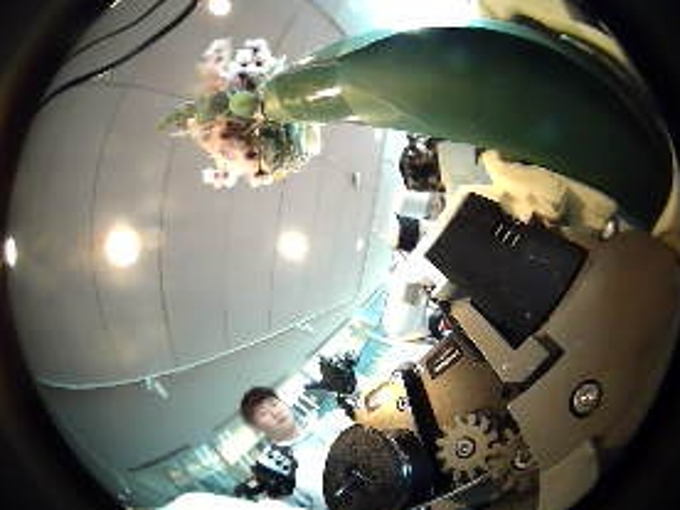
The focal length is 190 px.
Estimate how far from the lens the point at (267, 373) is. Answer in meters. Format: JSON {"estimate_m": 2.19}
Looking at this photo, what's the depth of the point at (203, 247)? Answer in meters. Format: JSON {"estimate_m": 1.30}
Is the distance from the camera to the point at (252, 198) greater than the distance to the point at (316, 319)? Format: JSON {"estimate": false}
What's the z-distance of the point at (348, 294) from the camera? Answer in meters. Format: JSON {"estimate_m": 3.45}
What's the straight distance from the point at (316, 319) over to the point at (252, 198)? Answer in meters. Format: JSON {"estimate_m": 2.02}
Which of the point at (291, 198) and the point at (319, 309) is the camera farther from? Format: JSON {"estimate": "point at (319, 309)"}
What's the straight distance from the point at (267, 373) over to the point at (291, 198)? Answer in meters. Format: JSON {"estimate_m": 2.28}
What distance is there between the point at (348, 294) and the point at (319, 309)? Answer in meters. Format: JSON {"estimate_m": 0.82}
